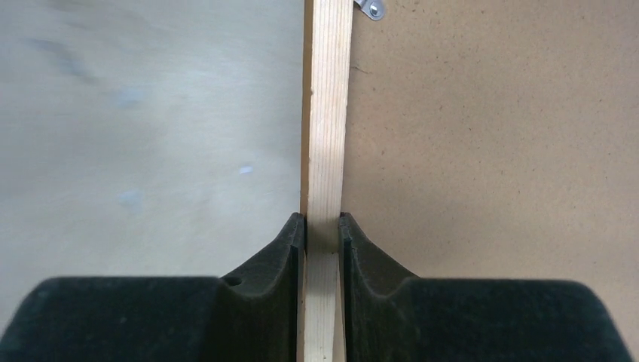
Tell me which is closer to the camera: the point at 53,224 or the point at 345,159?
the point at 345,159

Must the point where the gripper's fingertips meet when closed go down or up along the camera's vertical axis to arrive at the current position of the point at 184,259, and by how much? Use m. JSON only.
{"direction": "down", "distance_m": 0.037}

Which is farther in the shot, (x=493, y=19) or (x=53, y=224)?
(x=53, y=224)

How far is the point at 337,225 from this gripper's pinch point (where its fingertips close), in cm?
1.1

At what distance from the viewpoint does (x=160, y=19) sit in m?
0.19

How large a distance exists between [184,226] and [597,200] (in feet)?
0.92

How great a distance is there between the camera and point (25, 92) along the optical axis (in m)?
0.20

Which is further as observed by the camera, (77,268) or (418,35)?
(77,268)

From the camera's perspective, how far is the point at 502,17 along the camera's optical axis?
0.542ft

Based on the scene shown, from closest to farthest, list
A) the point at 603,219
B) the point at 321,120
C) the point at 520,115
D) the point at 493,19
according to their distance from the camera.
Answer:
the point at 321,120 → the point at 493,19 → the point at 520,115 → the point at 603,219

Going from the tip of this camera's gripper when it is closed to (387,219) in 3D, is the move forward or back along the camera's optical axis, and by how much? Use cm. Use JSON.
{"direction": "forward", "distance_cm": 2.5}

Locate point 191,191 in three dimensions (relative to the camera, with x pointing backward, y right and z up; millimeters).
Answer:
(-219, -91, -3)

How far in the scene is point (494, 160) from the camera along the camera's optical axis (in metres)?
0.19

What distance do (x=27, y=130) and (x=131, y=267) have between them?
11.0cm

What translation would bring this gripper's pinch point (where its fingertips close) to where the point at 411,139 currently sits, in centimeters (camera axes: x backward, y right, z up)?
(-1.9, 4.6, 4.0)

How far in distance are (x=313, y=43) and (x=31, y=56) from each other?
17.9 centimetres

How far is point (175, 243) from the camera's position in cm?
23.1

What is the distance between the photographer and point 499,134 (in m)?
0.18

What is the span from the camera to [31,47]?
0.19 meters

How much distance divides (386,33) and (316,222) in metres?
0.09

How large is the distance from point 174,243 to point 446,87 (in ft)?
0.66

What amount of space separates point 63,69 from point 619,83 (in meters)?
0.34

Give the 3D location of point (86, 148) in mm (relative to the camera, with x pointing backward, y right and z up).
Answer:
(-209, -154, 24)

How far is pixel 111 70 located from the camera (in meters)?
0.20

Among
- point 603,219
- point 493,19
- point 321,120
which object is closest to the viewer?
point 321,120

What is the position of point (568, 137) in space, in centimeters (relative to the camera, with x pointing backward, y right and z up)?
(-20.0, 15.0, 3.0)

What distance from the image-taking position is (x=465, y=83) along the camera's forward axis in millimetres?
171
